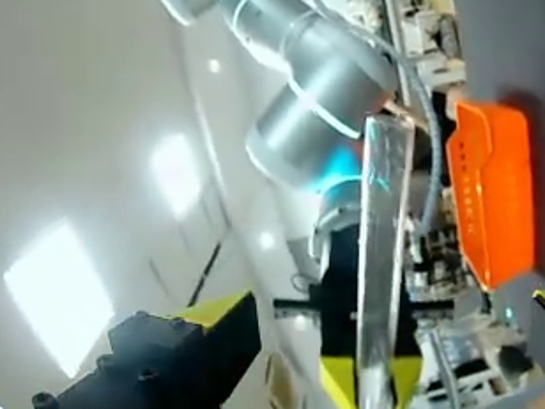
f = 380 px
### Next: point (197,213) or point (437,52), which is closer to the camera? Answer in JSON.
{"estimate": "point (437,52)"}

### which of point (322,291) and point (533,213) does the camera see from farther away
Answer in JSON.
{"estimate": "point (533,213)"}

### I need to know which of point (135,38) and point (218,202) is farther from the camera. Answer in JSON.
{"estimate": "point (218,202)"}

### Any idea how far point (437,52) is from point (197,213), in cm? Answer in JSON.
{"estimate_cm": 255}

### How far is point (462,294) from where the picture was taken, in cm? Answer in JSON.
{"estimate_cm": 266}

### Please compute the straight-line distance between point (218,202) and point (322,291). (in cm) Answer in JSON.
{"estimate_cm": 389}

